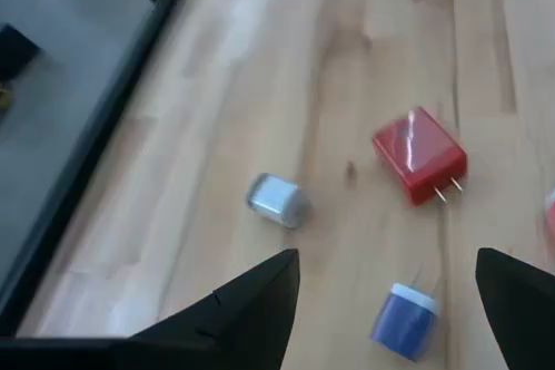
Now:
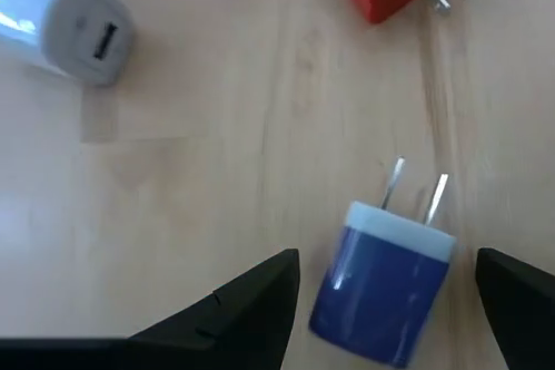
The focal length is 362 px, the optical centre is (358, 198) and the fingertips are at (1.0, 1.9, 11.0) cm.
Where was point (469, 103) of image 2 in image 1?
[461, 245]
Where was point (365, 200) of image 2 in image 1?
[401, 283]
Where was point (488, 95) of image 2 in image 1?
[471, 242]
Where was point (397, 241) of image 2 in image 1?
[412, 300]
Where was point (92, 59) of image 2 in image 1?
[293, 217]
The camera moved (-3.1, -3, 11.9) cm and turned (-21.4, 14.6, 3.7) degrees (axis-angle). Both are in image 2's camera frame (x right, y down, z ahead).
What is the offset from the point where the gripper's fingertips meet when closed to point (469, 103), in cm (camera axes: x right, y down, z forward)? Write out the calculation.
Match in image 1: (461, 245)
Lens distortion: small
Without the rotation = (461, 245) rotated by (21.4, -14.6, -3.7) degrees = (365, 104)
Parallax in x = 365 - 469 = -104 px
Pixels from centre = 365 - 358 = 7 px
Depth = (focal length · move right - pixels from centre · move ahead) / parallax = (362 · (-3.1) - 7 · 11.9) / (-104) = (-1122.2 - 83.3) / (-104) = -1205.5 / (-104) = 11.6 cm
Right of the camera = (x - centre x) · depth / focal length = (469 - 358) · 11.6 / 362 = 3.6 cm
Down from the camera = (y - centre y) · depth / focal length = (103 - 198) · 11.6 / 362 = -3.0 cm
Offset = (right, down, depth) - fingertips = (3.6, -3.0, 11.6) - (1.0, 1.9, 11.0) = (2.6, -4.9, 0.6) cm
If I closed now, would that point be between the fingertips? no
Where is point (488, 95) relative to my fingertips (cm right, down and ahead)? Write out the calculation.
Match in image 1: (471, 242)
Lens distortion: small
Without the rotation = (471, 242) rotated by (21.4, -14.6, -3.7) degrees = (374, 101)
Parallax in x = 374 - 488 = -114 px
Pixels from centre = 374 - 358 = 16 px
Depth = (focal length · move right - pixels from centre · move ahead) / parallax = (362 · (-3.1) - 16 · 11.9) / (-114) = (-1122.2 - 190.4) / (-114) = -1312.6 / (-114) = 11.5 cm
Right of the camera = (x - centre x) · depth / focal length = (488 - 358) · 11.5 / 362 = 4.1 cm
Down from the camera = (y - centre y) · depth / focal length = (95 - 198) · 11.5 / 362 = -3.3 cm
Offset = (right, down, depth) - fingertips = (4.1, -3.3, 11.5) - (1.0, 1.9, 11.0) = (3.1, -5.2, 0.5) cm
If I closed now, would that point be between the fingertips? no
